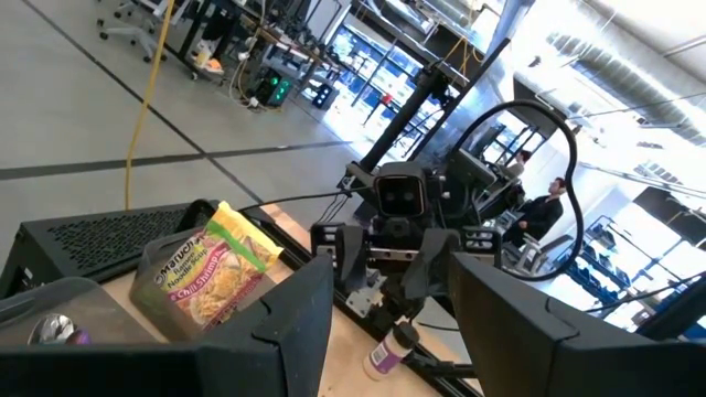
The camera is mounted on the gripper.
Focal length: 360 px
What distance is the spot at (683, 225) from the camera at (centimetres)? 406.2 cm or so.
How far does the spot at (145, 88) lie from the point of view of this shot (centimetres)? It's about 308.3 cm away.
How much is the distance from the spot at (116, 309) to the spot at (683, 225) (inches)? approx 214.8 in
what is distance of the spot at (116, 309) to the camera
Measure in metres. 0.384 m.
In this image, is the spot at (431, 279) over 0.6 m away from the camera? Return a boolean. False
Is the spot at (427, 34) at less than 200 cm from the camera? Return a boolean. False
